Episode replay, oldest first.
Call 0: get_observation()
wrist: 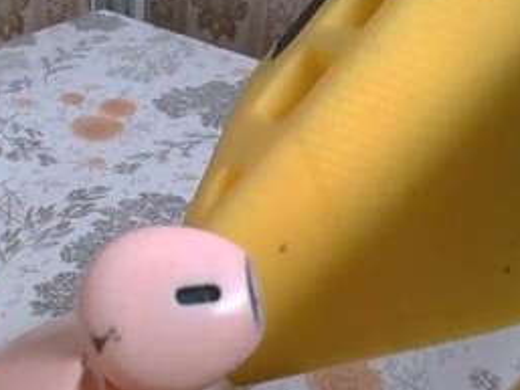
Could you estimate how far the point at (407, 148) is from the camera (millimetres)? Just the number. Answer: 83
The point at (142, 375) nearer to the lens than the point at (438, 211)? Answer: yep
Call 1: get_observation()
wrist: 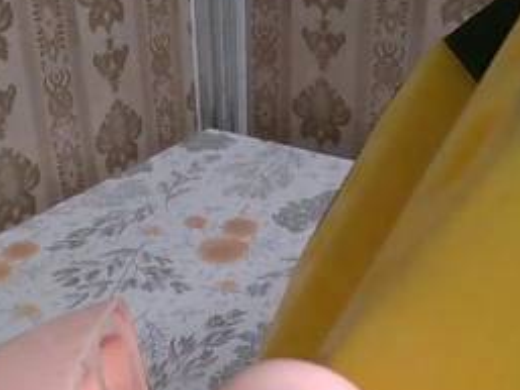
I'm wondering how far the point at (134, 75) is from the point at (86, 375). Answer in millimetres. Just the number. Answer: 732
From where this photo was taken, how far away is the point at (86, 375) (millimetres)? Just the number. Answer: 69
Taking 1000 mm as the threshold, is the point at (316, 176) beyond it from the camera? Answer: nope
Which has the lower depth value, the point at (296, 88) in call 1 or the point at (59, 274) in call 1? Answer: point at (59, 274) in call 1
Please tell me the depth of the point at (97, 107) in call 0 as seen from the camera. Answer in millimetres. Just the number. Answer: 637
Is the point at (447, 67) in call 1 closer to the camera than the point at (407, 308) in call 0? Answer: nope
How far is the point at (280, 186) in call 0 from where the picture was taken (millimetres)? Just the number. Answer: 80
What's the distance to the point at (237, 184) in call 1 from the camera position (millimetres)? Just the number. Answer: 729
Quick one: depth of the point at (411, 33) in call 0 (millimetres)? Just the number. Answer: 81
